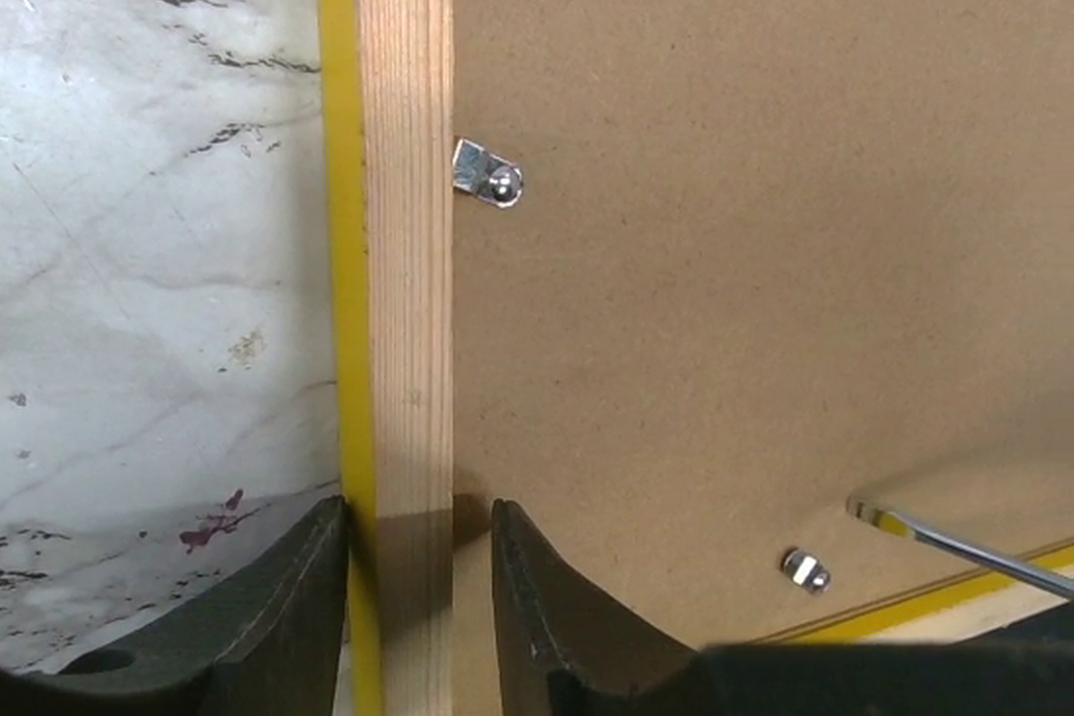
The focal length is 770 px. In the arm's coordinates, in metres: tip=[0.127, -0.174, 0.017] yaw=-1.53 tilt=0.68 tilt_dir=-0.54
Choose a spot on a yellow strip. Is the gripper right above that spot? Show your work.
Yellow strip: pixel (340, 57)
Spot straight below the gripper: (418, 516)
Error right in the image ≈ -0.013 m
Error up in the image ≈ 0.081 m
Image right, in the arm's axes = (cos(yaw), sin(yaw)) = (cos(-1.53), sin(-1.53)) = (0.041, -0.999)
Image up, in the arm's axes = (-sin(yaw), cos(yaw)) = (0.999, 0.041)
Move = error right × image right + error up × image up = -0.013 × (0.041, -0.999) + 0.081 × (0.999, 0.041) = (0.080, 0.016) m
Target = tip + move = (0.127, -0.174) + (0.080, 0.016) = (0.207, -0.158) m
Length of the move = √(0.080² + 0.016²) = 0.082 m
Lined up (within 0.02 m)? 0.082 ≥ 0.02, so no
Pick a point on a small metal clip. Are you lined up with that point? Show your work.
Small metal clip: pixel (483, 175)
Spot straight below the gripper: (418, 516)
Error right in the image ≈ 0.014 m
Error up in the image ≈ 0.062 m
Image right, in the arm's axes = (cos(yaw), sin(yaw)) = (cos(-1.53), sin(-1.53)) = (0.041, -0.999)
Image up, in the arm's axes = (-sin(yaw), cos(yaw)) = (0.999, 0.041)
Move = error right × image right + error up × image up = 0.014 × (0.041, -0.999) + 0.062 × (0.999, 0.041) = (0.063, -0.011) m
Target = tip + move = (0.127, -0.174) + (0.063, -0.011) = (0.190, -0.185) m
Length of the move = √(0.063² + (-0.011)²) = 0.064 m
Lined up (within 0.02 m)? 0.064 ≥ 0.02, so no
